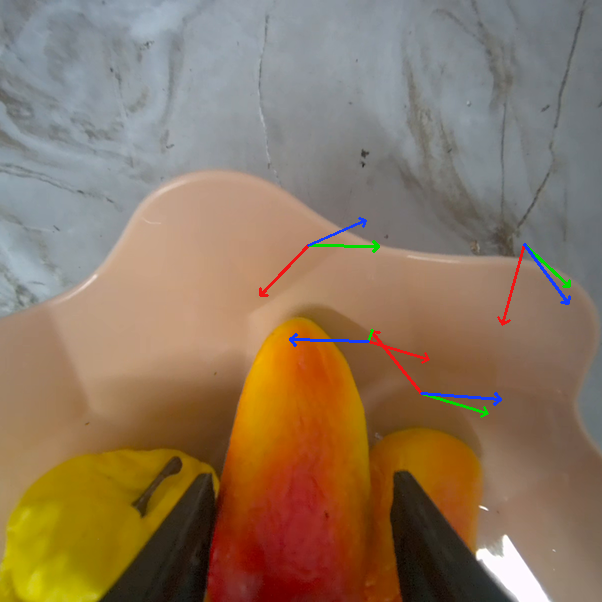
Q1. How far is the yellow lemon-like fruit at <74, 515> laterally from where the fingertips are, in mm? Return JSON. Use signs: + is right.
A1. {"right_mm": -62}

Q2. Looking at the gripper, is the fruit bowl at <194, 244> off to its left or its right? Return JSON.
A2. {"value": "left"}

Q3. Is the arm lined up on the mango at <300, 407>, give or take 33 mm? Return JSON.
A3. {"value": true}

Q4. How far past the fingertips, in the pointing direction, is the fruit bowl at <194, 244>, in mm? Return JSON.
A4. {"value_mm": 25}

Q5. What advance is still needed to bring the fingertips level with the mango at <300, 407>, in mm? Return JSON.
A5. {"value_mm": 9}

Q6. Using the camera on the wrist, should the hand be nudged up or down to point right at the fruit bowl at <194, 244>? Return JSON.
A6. {"value": "up"}

